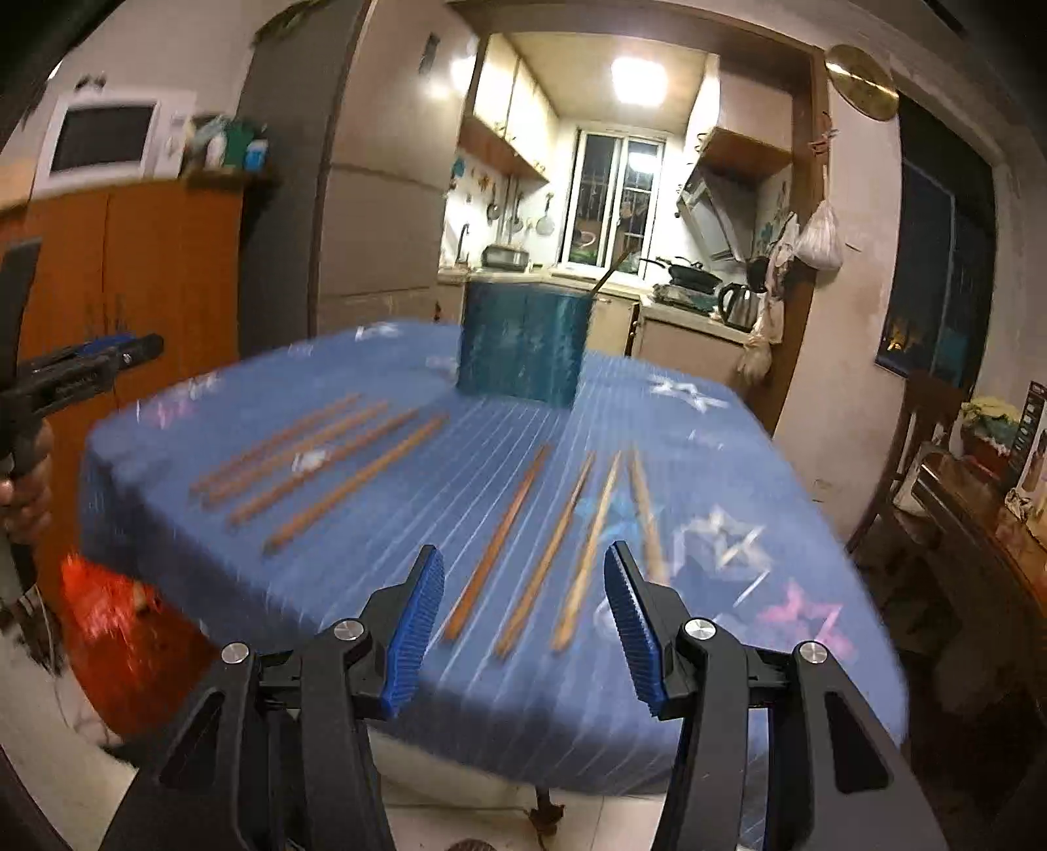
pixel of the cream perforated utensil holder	No cream perforated utensil holder in view
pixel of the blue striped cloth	column 589, row 715
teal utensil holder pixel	column 524, row 341
